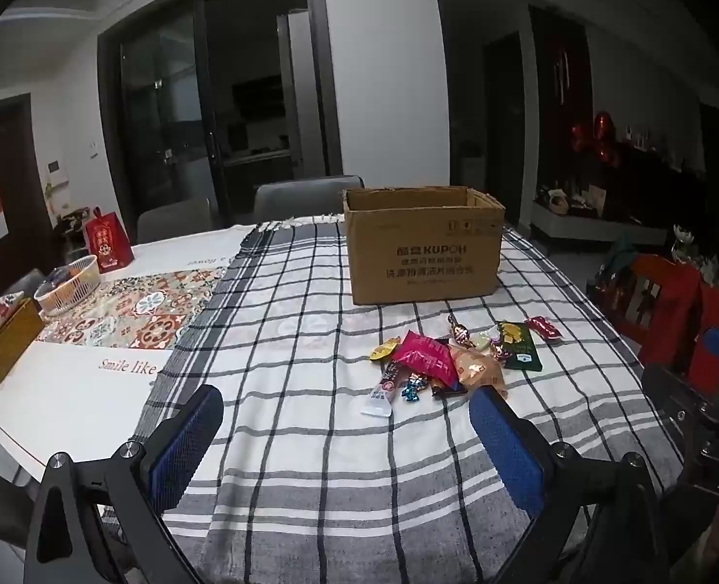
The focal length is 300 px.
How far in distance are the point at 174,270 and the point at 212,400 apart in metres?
0.699

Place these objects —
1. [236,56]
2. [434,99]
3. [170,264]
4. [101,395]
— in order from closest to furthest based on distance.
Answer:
1. [101,395]
2. [170,264]
3. [434,99]
4. [236,56]

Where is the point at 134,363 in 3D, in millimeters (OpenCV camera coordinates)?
(-353, 111, 364)

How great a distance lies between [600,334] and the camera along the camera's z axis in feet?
1.154

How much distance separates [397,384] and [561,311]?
31.5 cm

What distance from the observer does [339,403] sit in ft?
1.006

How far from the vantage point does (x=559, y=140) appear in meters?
1.948

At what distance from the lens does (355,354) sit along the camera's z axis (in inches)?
14.63

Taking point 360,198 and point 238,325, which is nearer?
point 238,325

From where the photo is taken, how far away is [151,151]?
1452mm

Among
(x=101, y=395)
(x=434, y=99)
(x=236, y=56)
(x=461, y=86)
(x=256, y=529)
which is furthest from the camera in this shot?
(x=461, y=86)

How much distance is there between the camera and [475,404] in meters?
0.105

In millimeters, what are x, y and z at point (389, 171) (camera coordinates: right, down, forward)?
(164, -654, 1522)

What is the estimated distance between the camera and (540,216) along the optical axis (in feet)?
7.160

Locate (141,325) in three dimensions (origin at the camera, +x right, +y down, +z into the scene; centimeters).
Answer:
(-41.4, 6.0, 45.6)

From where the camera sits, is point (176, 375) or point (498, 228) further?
point (498, 228)

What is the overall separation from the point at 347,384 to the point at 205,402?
0.254m

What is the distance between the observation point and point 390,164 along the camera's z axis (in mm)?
1504

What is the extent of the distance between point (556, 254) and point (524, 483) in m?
2.675

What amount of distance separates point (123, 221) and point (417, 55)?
2.107 metres

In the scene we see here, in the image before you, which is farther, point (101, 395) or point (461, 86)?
point (461, 86)

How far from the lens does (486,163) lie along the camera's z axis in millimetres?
3221

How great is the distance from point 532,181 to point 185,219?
2.726m
